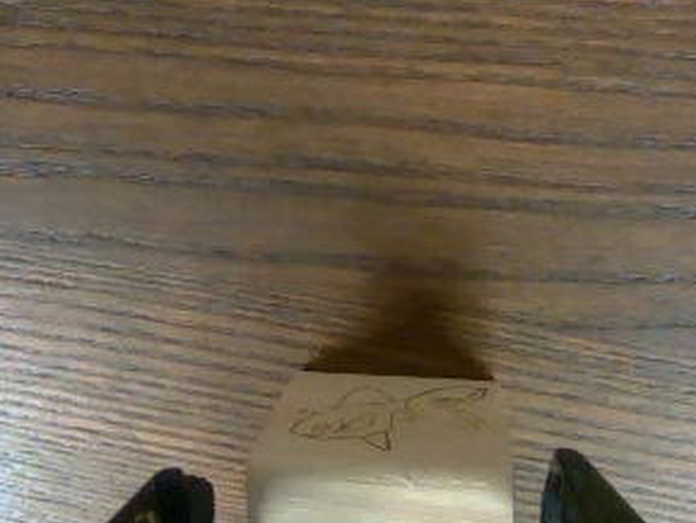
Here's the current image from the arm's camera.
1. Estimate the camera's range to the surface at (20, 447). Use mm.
The distance from the camera to the surface at (20, 447) is 129 mm.
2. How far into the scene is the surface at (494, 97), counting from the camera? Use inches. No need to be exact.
The z-distance from the camera to the surface at (494, 97) is 4 in.
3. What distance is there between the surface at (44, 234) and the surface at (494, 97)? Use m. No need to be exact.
From the surface at (44, 234) to the surface at (494, 97) it is 0.07 m.
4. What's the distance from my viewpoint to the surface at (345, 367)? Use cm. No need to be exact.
In this image, the depth of the surface at (345, 367) is roughly 12 cm.
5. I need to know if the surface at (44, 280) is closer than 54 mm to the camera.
Nope
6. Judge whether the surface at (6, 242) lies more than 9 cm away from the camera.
Yep
